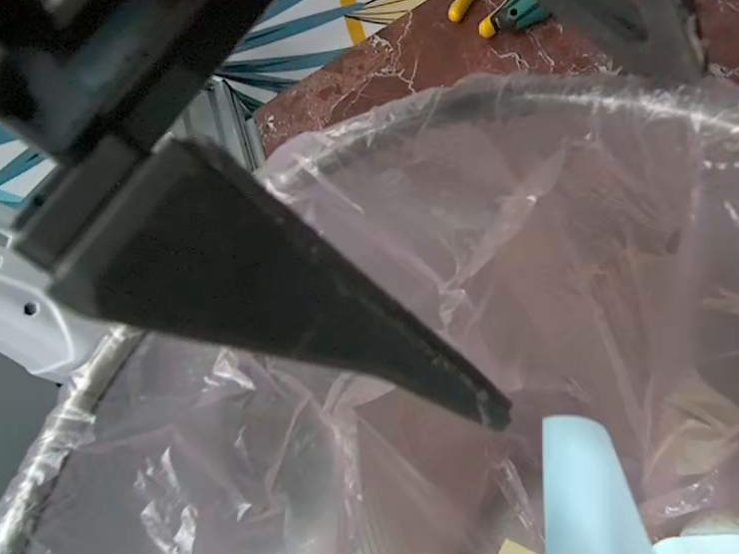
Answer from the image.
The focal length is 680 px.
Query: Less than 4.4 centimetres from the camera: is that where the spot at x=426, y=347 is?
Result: No.
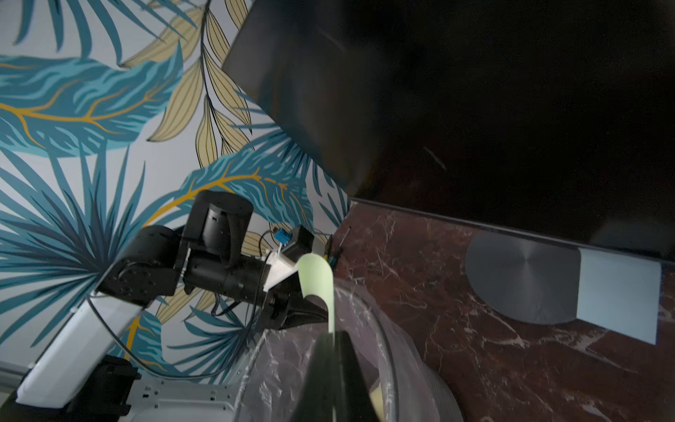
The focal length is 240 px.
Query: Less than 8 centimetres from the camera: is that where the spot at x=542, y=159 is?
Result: No.
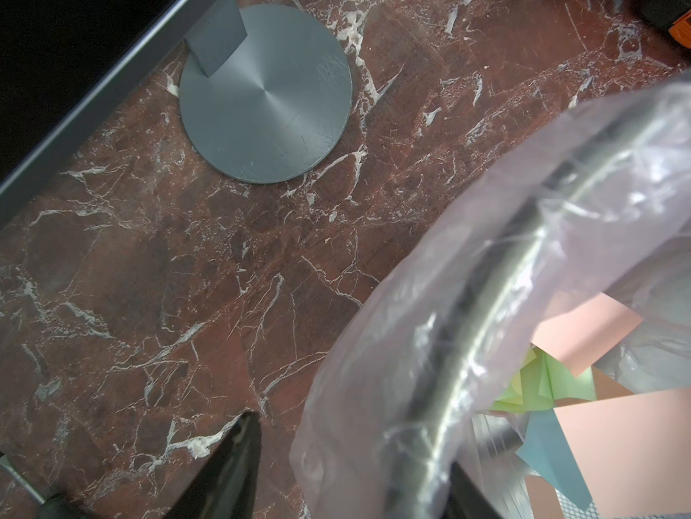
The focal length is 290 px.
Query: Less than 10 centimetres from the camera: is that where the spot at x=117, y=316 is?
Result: No.
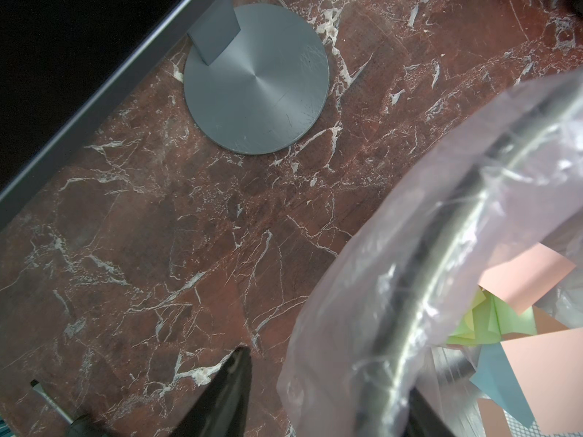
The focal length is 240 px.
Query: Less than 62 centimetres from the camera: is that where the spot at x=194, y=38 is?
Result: Yes.
